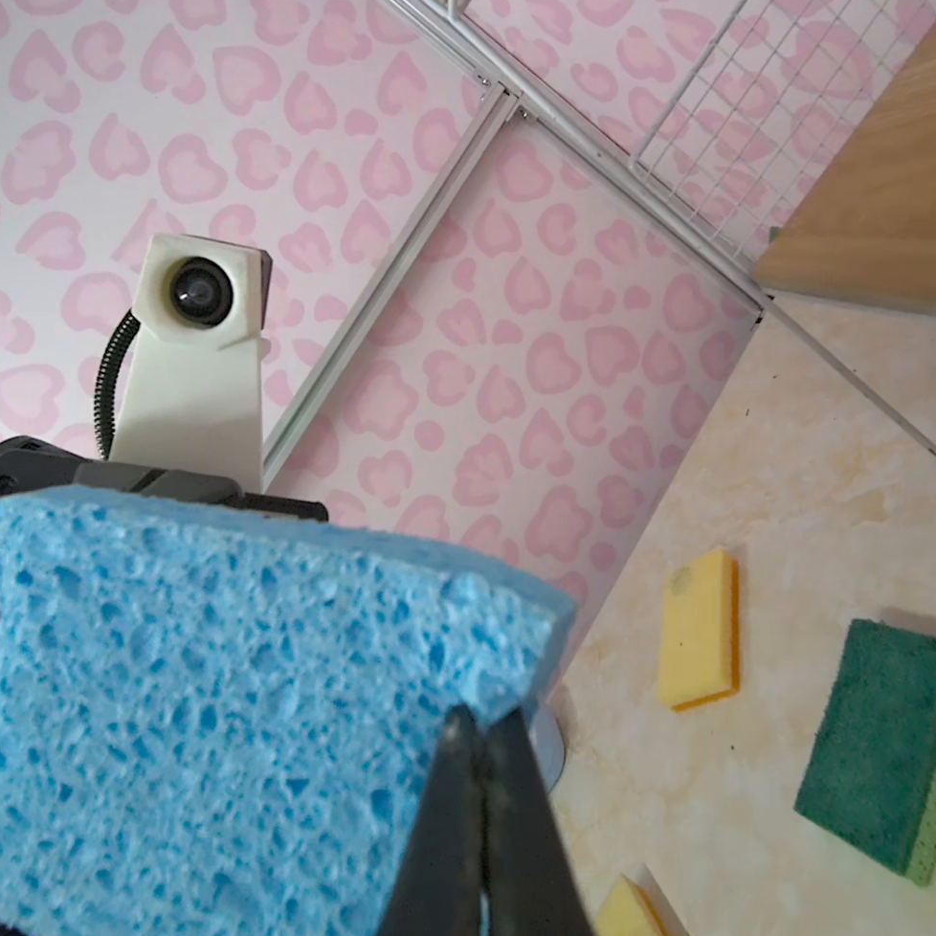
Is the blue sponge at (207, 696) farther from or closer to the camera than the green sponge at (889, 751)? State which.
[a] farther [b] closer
[b] closer
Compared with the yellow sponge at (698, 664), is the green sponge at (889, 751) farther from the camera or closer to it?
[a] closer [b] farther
[a] closer
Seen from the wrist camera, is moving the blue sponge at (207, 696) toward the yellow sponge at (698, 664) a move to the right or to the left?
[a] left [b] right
[b] right
